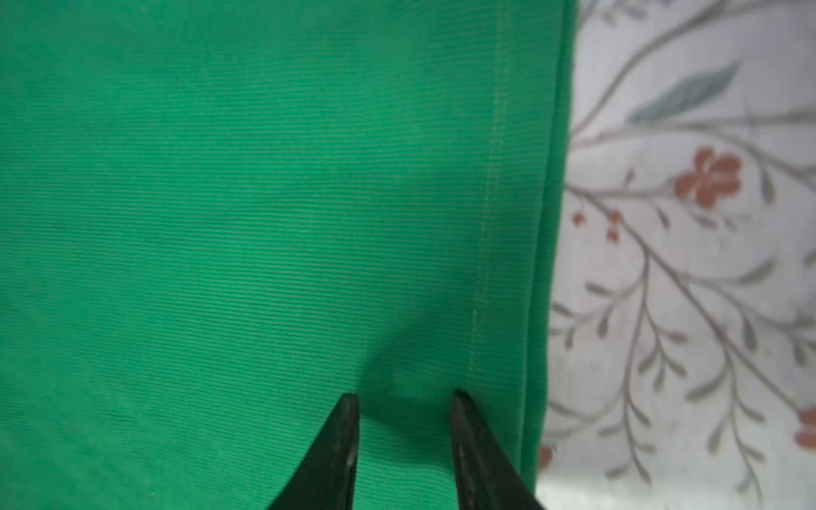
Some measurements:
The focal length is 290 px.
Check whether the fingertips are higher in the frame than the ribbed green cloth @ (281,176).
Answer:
No.
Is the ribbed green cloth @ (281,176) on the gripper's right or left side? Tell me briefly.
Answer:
Hmm, left.
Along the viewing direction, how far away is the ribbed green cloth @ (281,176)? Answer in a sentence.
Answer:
The camera is 9.5 cm from the ribbed green cloth @ (281,176).
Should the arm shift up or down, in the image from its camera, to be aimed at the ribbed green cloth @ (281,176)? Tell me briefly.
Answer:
Needs to go up.
